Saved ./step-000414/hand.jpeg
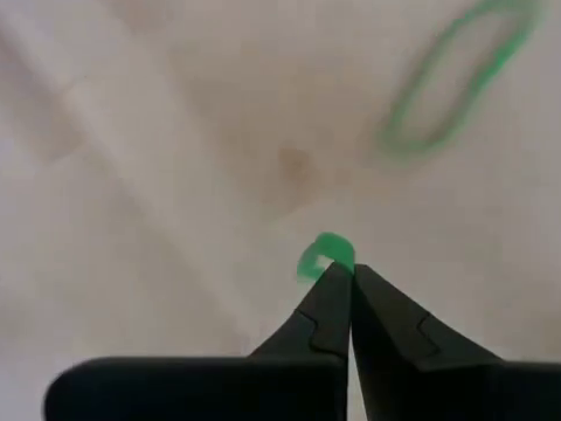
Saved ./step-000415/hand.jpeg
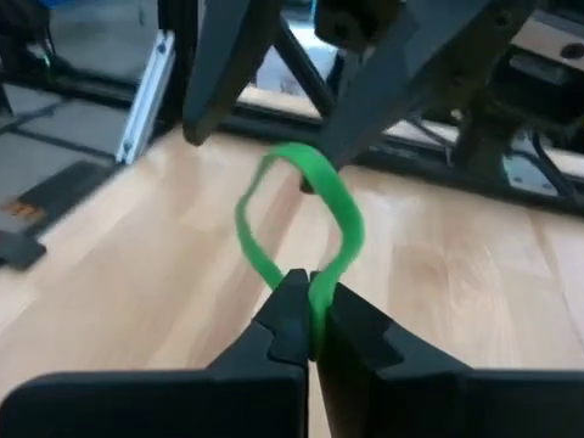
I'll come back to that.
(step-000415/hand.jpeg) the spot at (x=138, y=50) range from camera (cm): 307.9
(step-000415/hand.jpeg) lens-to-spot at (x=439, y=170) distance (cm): 45.5
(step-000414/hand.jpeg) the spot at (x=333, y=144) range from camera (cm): 16.4
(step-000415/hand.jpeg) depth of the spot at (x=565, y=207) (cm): 44.1
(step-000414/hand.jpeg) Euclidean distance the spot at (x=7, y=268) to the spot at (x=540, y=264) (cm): 26.5
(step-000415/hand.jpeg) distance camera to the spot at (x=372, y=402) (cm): 5.9
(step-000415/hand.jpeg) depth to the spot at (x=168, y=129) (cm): 47.7
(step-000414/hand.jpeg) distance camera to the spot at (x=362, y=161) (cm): 16.5
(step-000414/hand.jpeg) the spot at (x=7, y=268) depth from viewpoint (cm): 20.6
